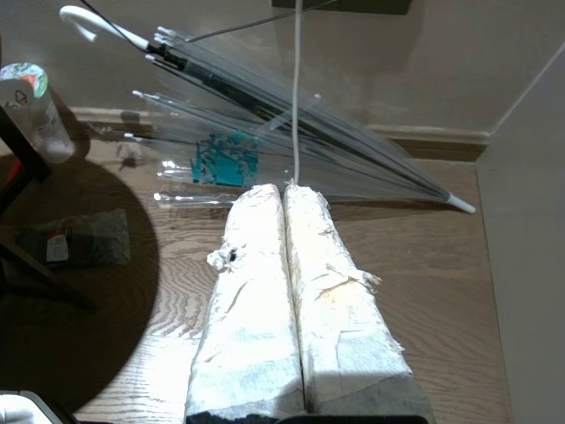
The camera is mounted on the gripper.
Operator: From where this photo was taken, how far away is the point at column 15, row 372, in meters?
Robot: About 0.676 meters from the camera.
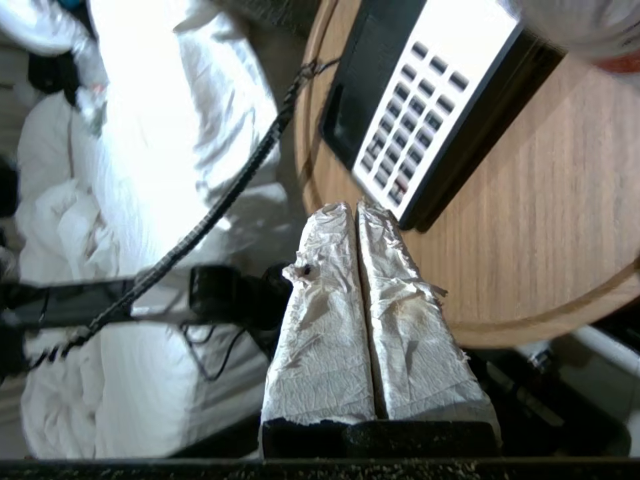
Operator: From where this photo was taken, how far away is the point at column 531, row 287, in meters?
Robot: About 0.310 meters from the camera.
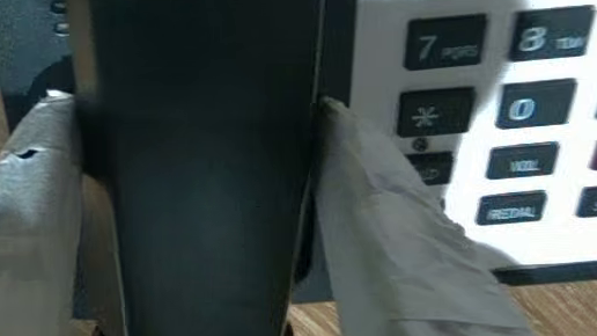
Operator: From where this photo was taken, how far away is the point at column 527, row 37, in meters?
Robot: About 0.159 meters from the camera.
